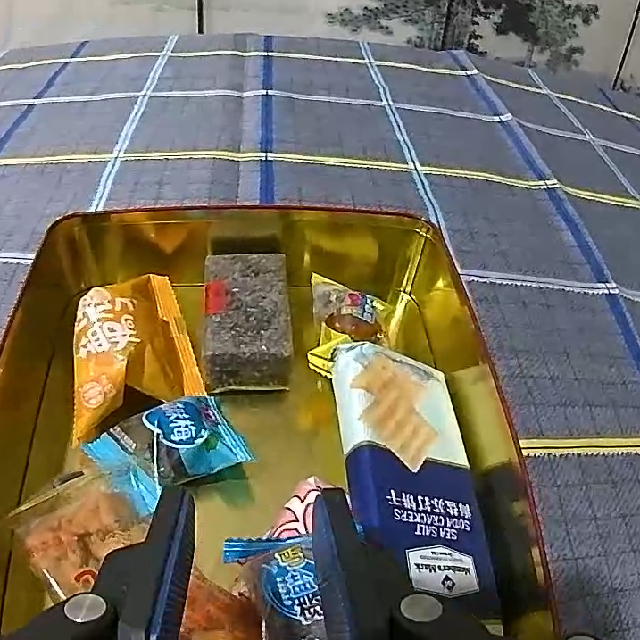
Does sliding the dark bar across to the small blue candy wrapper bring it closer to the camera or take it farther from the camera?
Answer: closer
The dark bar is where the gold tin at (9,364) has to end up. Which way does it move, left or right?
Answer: right
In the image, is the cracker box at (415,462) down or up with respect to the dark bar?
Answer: down
